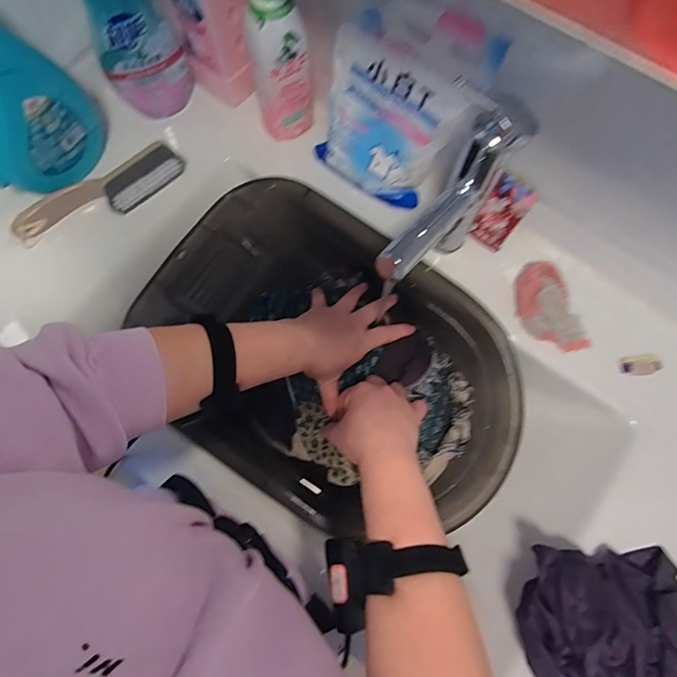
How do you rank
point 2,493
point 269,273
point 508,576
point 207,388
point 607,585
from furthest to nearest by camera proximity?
point 269,273
point 508,576
point 607,585
point 207,388
point 2,493

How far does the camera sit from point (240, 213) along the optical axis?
546mm

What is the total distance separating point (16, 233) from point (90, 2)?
10.55 inches

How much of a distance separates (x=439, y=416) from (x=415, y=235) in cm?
23.5

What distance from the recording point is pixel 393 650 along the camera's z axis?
28.0cm

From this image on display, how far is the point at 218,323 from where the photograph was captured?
390mm

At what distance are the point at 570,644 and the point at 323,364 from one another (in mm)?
330

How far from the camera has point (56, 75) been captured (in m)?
0.465

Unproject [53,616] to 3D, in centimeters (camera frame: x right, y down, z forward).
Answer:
(-12.5, 12.2, 18.7)

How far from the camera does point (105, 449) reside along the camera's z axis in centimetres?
30.2

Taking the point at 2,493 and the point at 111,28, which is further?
the point at 111,28

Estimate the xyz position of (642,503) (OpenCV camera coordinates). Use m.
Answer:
(0.350, 0.190, 0.493)

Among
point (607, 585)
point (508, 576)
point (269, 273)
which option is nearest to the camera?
point (607, 585)

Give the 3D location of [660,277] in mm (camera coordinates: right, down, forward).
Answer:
(365, -70, 486)

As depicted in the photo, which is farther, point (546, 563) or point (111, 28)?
point (111, 28)

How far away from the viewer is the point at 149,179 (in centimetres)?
53.7

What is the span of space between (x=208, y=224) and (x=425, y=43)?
0.313m

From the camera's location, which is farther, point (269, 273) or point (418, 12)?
point (269, 273)

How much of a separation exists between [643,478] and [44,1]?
863mm

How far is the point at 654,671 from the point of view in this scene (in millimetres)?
366

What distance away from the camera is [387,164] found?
1.642 ft

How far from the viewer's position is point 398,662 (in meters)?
0.274

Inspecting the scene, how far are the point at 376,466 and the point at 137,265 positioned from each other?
38.3 centimetres
